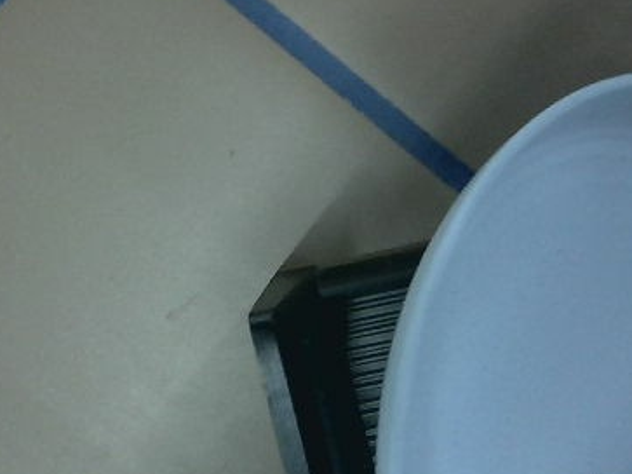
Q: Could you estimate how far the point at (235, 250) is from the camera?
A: around 30.6 centimeters
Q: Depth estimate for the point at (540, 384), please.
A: around 21.7 centimeters
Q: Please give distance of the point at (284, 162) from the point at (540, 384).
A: around 12.8 centimeters
